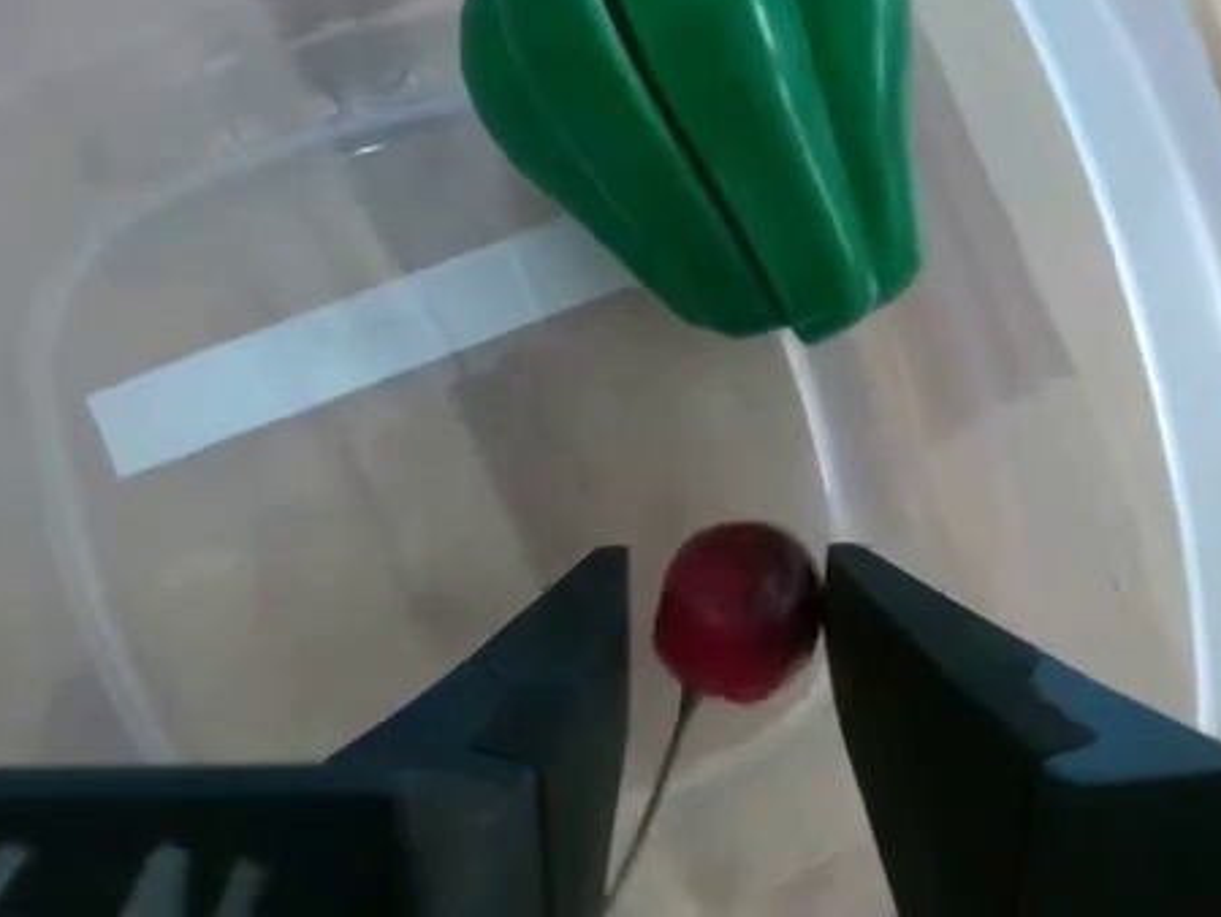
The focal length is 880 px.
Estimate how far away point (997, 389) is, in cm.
12.8
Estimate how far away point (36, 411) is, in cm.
11.7
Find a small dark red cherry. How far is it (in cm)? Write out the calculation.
Pixel: (739, 609)
Endpoints: (721, 698), (756, 522)
Size in pixels = sqrt((756 - 721)**2 + (698 - 522)**2) = 179 px
Real size ~ 2.1 cm
Distance = focal length * real size / size in pixels = 880 * 2.1 / 179 = 10.3 cm
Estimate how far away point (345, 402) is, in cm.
12.0
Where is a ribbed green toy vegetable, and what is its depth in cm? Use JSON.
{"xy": [706, 115], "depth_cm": 8.0}
